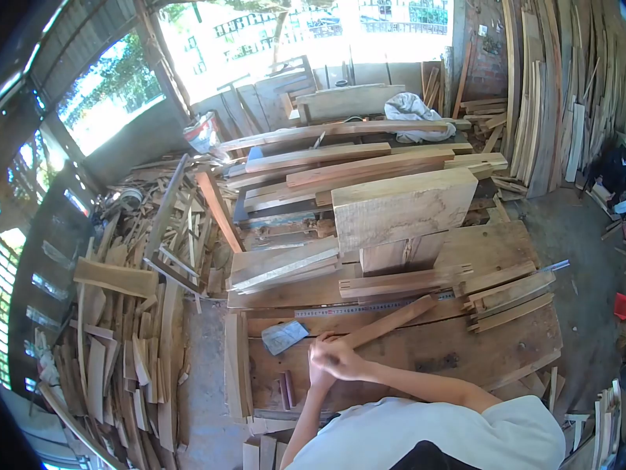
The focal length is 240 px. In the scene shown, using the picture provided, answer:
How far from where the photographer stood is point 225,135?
2.399 m

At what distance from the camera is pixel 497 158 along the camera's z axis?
2.719ft

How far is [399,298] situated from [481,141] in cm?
236.3

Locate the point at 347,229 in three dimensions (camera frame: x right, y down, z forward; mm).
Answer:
(59, -10, 413)

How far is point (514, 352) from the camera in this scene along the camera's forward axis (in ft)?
1.395

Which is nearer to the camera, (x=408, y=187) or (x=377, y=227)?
(x=408, y=187)

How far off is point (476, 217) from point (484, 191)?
11.7 cm

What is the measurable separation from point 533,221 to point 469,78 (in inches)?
63.71

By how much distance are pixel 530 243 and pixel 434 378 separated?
0.586 meters

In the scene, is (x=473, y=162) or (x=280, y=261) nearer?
(x=280, y=261)

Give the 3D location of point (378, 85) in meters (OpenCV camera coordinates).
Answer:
(0.303, -0.727, 0.975)

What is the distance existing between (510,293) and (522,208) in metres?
1.784

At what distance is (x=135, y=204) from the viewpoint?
246.6 cm

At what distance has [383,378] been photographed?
38.0cm

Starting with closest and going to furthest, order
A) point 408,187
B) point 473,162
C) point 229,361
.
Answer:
point 408,187, point 229,361, point 473,162

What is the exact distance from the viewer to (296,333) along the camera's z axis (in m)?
0.583

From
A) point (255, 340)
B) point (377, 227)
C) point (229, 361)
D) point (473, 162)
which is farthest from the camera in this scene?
point (473, 162)

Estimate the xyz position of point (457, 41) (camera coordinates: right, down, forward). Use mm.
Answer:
(1369, -1930, 1467)

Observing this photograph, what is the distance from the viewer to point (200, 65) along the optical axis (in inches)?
186.06

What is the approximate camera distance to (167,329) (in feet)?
5.200

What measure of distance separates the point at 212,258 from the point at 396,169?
1.561 m

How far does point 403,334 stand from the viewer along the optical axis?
21.40 inches

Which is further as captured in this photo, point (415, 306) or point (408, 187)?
point (415, 306)
